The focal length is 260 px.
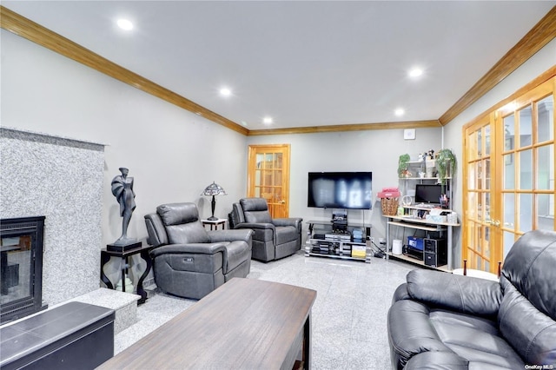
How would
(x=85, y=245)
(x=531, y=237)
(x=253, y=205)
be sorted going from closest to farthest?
(x=531, y=237), (x=85, y=245), (x=253, y=205)

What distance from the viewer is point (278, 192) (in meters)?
5.73

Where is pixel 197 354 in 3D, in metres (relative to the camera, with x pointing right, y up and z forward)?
(-0.35, -0.75, 1.13)

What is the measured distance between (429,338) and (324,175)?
13.2ft

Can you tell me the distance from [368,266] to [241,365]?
3.63 m

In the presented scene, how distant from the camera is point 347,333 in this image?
7.30 feet

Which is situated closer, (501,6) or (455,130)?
(501,6)

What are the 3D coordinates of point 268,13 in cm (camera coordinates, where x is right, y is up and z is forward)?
(-7, 127, 191)

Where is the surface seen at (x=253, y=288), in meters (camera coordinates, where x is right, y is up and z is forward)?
(-0.18, -0.74, 1.85)

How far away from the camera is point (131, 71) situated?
293 centimetres

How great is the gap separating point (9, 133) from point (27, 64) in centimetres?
68

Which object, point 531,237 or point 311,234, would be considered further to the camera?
point 311,234

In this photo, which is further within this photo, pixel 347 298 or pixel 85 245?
pixel 347 298

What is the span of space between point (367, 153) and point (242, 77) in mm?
3067

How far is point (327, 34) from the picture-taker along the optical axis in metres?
2.16

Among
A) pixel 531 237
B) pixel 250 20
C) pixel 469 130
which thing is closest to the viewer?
pixel 531 237

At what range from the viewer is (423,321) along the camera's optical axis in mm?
1485

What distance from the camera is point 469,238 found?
3.45 metres

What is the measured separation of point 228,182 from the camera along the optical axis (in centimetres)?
513

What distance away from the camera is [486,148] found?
305 cm

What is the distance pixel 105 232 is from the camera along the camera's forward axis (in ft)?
9.06

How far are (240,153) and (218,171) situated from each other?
3.23ft

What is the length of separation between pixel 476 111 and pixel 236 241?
11.6 feet
